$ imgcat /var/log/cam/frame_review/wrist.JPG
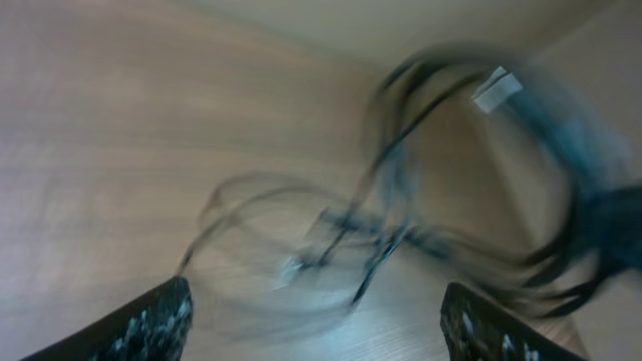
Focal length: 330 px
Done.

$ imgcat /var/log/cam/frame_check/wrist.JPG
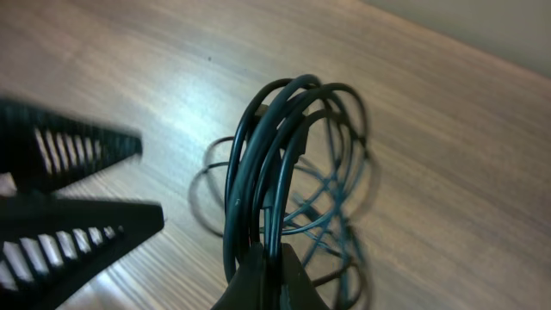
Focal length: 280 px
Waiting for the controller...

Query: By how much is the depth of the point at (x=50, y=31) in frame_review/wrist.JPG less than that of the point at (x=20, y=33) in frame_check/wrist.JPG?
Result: 21.3cm.
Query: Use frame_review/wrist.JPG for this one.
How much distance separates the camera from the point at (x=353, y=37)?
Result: About 63.9cm.
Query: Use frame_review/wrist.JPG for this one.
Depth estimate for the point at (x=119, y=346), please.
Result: About 6.3cm.
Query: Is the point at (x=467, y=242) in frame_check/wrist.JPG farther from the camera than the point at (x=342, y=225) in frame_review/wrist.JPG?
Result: No.
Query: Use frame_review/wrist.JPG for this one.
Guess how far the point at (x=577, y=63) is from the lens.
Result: About 77.0cm.
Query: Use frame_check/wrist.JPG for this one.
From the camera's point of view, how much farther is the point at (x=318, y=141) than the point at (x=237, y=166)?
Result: About 33.4cm.
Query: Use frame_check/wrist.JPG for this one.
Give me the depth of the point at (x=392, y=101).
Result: About 44.9cm.
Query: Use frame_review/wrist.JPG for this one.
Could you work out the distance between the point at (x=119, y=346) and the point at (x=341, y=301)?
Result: About 38.2cm.
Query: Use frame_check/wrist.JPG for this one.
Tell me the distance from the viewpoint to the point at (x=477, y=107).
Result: About 43.3cm.
